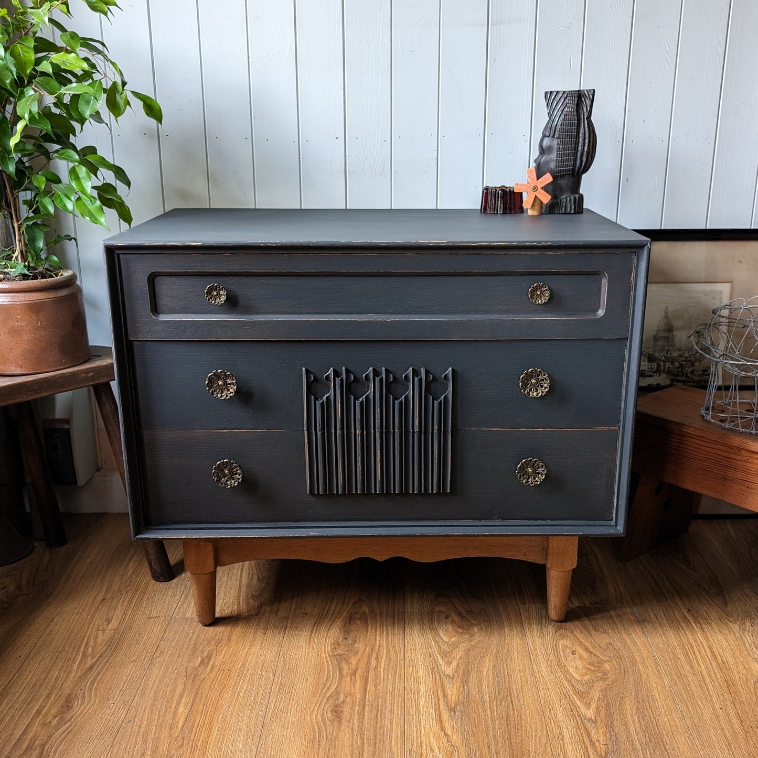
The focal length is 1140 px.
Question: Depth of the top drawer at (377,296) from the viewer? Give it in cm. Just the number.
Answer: 167.3

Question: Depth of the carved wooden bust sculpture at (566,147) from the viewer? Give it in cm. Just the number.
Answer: 190.8

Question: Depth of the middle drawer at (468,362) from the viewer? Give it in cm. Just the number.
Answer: 170.4

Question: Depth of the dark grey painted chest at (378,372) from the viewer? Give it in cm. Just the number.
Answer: 170.6

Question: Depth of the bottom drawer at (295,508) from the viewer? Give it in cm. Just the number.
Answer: 177.1

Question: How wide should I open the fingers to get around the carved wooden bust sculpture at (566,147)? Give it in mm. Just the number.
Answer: 92

